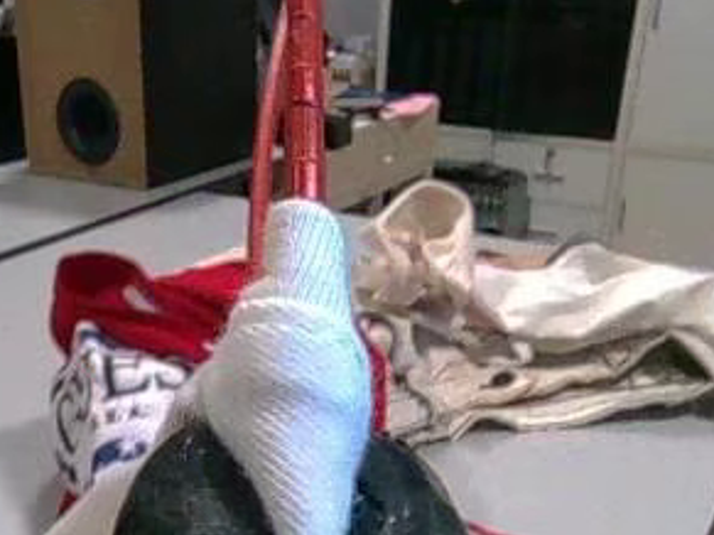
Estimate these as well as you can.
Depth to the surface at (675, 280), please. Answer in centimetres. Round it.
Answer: 78
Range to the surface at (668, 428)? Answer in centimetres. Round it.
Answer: 73
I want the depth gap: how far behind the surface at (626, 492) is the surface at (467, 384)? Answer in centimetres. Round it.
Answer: 10
